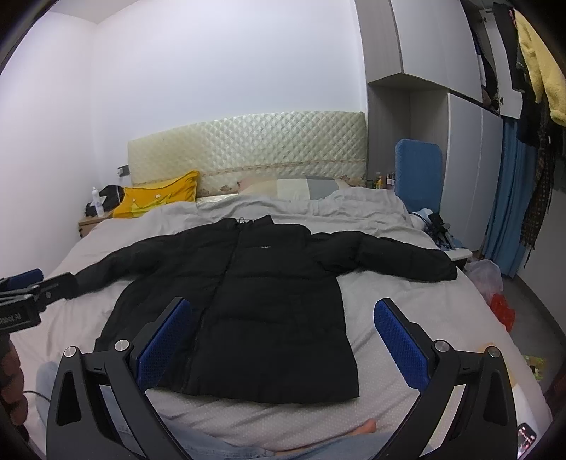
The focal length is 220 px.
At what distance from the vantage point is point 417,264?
1.759 feet

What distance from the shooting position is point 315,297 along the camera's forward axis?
48.0cm

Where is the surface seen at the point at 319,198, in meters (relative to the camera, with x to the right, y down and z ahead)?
(0.184, -0.181, 1.069)

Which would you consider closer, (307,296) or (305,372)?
(305,372)

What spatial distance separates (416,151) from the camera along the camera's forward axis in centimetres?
96.0

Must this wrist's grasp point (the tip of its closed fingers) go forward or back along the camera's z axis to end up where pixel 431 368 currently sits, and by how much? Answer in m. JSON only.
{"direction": "back", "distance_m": 0.074}

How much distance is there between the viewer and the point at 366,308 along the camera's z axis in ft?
1.509

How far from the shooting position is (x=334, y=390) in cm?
26.3

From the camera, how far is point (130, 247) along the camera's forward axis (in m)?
0.632

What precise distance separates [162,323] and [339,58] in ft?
5.576

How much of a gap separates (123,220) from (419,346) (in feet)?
4.467

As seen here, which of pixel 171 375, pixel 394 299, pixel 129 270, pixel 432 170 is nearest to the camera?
pixel 171 375

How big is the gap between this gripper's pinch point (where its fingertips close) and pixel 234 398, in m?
0.262

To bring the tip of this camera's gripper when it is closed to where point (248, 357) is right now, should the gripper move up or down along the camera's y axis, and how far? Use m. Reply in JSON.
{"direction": "down", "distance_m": 0.166}

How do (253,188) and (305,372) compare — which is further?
(253,188)

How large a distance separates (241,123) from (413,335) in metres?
1.437

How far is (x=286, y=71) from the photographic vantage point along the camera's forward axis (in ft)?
3.800

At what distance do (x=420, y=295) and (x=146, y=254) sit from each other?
2.636 ft

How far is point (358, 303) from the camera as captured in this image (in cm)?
47.6

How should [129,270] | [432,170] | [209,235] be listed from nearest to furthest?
[129,270]
[209,235]
[432,170]

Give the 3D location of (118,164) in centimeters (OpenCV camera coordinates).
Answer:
(-136.1, -57.9, 135.0)

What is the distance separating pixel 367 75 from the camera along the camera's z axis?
3.599 feet

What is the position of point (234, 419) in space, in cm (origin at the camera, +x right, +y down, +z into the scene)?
(-7.5, 28.4, 24.0)

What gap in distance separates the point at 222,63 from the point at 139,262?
4.461 ft

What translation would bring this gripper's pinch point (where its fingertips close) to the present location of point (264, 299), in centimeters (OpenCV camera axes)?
(-4.3, 10.5, 33.2)

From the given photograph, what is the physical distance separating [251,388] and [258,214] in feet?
2.443

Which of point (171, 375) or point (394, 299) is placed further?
point (394, 299)
